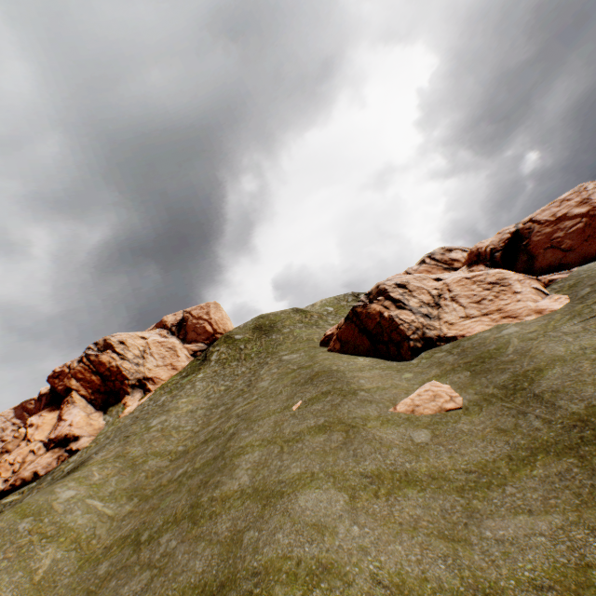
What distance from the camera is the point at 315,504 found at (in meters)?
9.37

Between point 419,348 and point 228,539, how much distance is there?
1510 centimetres

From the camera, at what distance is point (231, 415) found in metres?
21.3

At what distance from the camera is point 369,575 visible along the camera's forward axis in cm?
691

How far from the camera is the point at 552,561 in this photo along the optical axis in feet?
20.1

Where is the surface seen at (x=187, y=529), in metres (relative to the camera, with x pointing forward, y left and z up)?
(10.92, 4.04, -8.48)

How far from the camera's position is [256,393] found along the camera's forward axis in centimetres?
2347

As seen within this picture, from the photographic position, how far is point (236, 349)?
39.0m

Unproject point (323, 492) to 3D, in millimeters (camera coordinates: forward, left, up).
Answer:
(9820, -844, -6399)

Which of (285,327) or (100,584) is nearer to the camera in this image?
(100,584)

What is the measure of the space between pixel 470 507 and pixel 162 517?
39.9ft

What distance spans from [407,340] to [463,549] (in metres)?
13.9

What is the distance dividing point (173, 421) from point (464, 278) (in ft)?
86.0

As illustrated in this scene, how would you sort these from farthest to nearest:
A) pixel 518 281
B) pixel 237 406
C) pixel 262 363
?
pixel 262 363 → pixel 237 406 → pixel 518 281

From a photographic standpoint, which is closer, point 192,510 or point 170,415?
point 192,510

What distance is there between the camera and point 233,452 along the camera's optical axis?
15.0 meters

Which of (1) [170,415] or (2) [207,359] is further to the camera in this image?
(2) [207,359]

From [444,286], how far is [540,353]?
11805 millimetres

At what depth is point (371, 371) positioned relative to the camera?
18984 millimetres

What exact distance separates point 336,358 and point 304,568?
16528 millimetres

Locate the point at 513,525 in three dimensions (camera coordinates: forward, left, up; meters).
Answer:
(7.09, -5.13, -5.42)

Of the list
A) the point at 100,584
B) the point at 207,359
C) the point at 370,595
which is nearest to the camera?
the point at 370,595

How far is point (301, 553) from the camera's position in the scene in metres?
7.81
